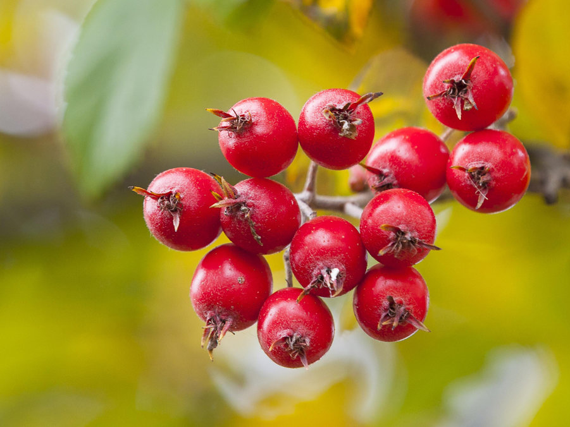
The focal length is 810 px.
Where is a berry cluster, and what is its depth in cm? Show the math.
Position in the image: (335, 238)
Edge pixels: (192, 283), (511, 93)
Apparent size = sqrt((511 - 192)**2 + (283 - 93)**2) = 371 px
Actual size ~ 5.1 cm
Depth = focal length * actual size / apparent size = 810 * 5.1 / 371 = 11.1 cm
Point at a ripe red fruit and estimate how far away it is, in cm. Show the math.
Position in the image: (229, 292)
Edge pixels: (207, 352), (244, 251)
Apparent size = sqrt((244 - 207)**2 + (352 - 251)**2) = 108 px
Actual size ~ 1.5 cm
Depth = focal length * actual size / apparent size = 810 * 1.5 / 108 = 11.2 cm
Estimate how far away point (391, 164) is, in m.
0.121
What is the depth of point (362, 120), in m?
0.109
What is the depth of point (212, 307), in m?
0.111
